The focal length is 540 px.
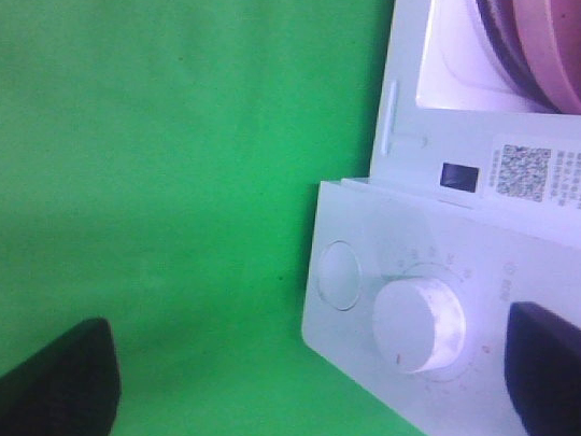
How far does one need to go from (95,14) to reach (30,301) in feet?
0.414

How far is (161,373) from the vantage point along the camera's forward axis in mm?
287

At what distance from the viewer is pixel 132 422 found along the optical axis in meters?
0.285

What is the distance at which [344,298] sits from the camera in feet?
0.842

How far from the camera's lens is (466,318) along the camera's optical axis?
0.203 m

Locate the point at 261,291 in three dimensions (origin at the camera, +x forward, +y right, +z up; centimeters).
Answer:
(30.8, -1.6, -4.2)

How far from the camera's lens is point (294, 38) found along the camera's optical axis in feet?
0.915

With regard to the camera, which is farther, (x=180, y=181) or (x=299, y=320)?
(x=299, y=320)

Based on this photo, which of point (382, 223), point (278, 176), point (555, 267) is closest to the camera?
point (555, 267)

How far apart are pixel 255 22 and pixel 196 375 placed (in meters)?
0.189

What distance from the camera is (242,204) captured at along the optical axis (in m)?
0.287

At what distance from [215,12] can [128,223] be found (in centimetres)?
10.7

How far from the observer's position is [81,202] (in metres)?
0.241

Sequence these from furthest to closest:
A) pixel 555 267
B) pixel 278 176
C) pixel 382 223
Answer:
1. pixel 278 176
2. pixel 382 223
3. pixel 555 267

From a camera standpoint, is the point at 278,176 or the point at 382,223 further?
the point at 278,176

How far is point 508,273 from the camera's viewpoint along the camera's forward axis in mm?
191

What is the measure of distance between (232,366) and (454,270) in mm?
156

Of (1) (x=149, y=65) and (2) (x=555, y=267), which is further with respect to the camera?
(1) (x=149, y=65)

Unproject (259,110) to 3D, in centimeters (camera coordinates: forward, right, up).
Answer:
(27.8, -1.6, 5.6)

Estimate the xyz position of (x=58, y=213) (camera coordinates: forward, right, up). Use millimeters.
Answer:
(238, -100, 2)

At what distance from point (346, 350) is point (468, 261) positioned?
3.13 inches

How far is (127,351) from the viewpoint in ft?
0.895

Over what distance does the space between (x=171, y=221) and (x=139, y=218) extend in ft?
0.053
